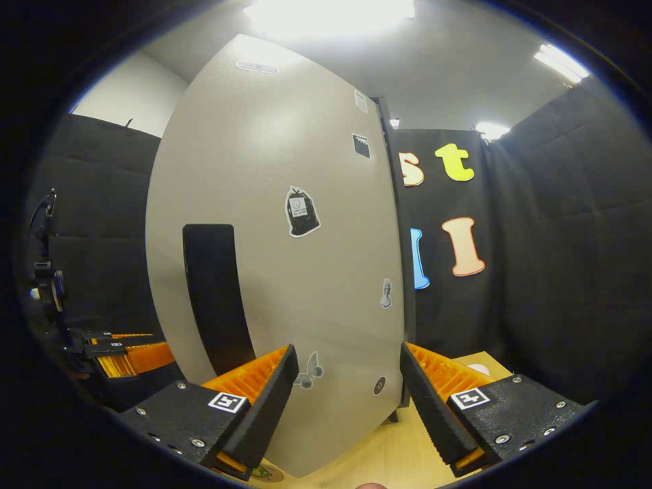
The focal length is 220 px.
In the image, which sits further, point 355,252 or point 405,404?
point 405,404

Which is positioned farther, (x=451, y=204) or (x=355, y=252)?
(x=451, y=204)

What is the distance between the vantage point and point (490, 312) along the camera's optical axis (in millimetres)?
733

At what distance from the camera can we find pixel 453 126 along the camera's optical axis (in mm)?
1061

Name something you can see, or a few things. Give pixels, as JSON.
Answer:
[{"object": "round brown coaster", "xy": [269, 473]}, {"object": "dark upright handle", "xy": [212, 292]}]

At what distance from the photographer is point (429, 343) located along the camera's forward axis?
775 millimetres

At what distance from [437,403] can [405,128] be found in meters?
1.504

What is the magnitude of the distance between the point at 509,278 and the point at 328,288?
96.9cm

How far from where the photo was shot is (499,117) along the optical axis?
0.978 metres

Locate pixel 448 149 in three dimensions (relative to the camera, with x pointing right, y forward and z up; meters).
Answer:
(0.695, 1.002, 0.642)

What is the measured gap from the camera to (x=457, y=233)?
876 mm

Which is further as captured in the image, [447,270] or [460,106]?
[460,106]

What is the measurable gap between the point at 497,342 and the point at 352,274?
1001mm

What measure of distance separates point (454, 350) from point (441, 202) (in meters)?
0.805

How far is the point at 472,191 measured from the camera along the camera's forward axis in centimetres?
90.1

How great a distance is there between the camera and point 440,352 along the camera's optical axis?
751mm

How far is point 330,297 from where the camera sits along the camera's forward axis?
0.226 meters

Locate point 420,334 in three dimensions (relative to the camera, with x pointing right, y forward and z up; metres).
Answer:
(0.401, 0.796, -0.441)
